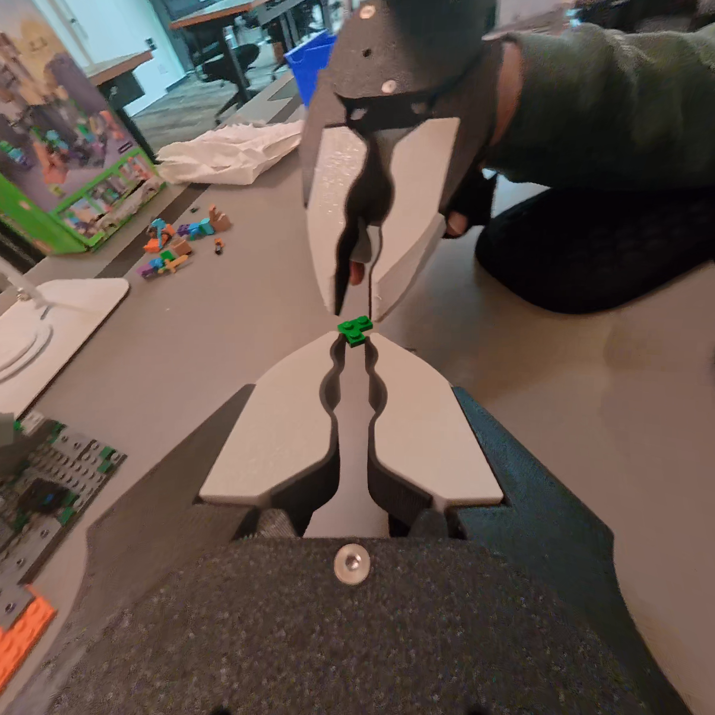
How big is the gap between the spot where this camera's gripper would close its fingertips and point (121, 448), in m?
0.207

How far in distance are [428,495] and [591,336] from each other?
0.667 feet

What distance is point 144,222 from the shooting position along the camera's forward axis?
1.474ft

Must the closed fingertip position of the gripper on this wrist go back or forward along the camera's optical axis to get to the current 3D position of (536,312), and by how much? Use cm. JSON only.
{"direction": "forward", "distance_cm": 7.8}

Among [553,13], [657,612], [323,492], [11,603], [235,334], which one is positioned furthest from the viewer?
[553,13]

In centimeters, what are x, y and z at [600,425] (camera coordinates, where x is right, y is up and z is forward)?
(13.7, -3.9, 16.9)

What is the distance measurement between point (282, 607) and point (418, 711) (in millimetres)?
21

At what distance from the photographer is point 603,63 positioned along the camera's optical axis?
171 mm

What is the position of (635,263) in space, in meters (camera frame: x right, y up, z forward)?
(0.191, 0.064, 0.206)

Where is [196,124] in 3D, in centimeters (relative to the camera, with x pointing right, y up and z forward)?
(-178.5, 258.5, 332.4)

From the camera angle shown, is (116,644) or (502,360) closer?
(116,644)

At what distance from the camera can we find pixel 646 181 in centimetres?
21.5

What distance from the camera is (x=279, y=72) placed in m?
3.818

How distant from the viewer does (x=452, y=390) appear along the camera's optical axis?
3.69 inches

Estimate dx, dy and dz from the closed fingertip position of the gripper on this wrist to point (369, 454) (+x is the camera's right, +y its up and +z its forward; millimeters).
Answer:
(4, -33, -70)

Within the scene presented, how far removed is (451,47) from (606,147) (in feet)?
0.465

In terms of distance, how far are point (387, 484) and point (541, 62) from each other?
0.238 meters

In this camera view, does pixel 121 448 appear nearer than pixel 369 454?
No

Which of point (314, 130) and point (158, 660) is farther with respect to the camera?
point (314, 130)

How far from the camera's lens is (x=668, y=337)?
0.191 meters

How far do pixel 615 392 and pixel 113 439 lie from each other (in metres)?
0.346

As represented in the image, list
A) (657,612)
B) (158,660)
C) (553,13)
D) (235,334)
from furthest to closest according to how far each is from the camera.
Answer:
(553,13) > (235,334) > (657,612) > (158,660)

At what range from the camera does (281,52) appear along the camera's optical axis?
386.9cm

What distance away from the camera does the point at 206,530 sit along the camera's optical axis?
57mm

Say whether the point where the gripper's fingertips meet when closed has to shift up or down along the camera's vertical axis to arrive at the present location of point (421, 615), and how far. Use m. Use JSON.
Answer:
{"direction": "down", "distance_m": 0.047}

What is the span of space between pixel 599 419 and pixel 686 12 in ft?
2.758

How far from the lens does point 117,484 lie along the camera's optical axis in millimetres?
207
